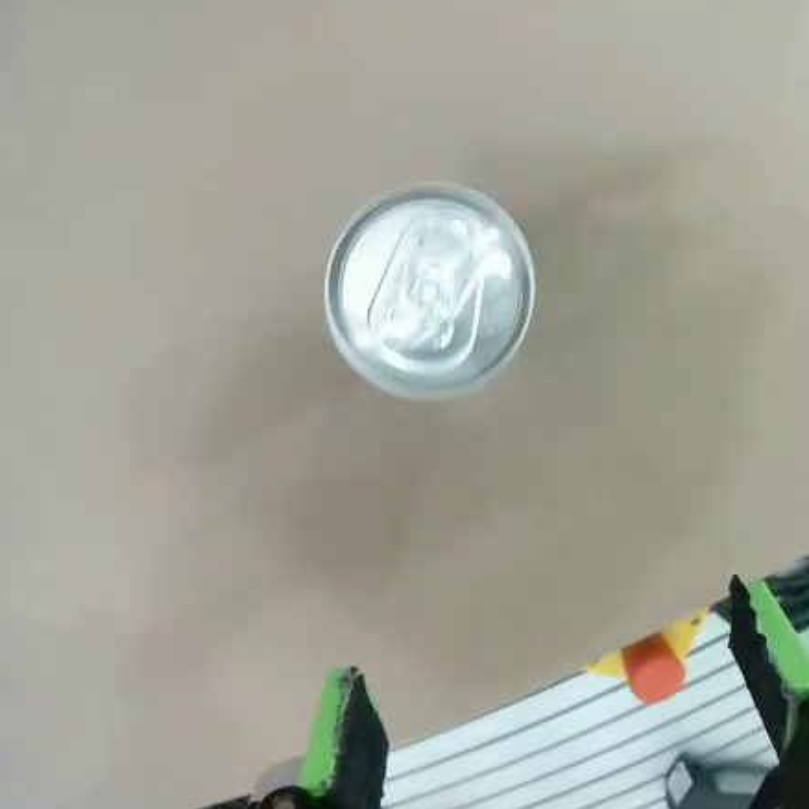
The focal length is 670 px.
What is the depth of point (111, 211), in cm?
26.3
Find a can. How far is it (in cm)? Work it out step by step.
Location: (431, 274)
Edges: (429, 185), (429, 398)
Size in pixels = 398 − 185 = 213 px
True size ≈ 5.3 cm
Depth = focal length × true size / size in pixels = 670 × 5.3 / 213 = 16.7 cm
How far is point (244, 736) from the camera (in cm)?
35.2
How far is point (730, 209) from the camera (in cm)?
28.4
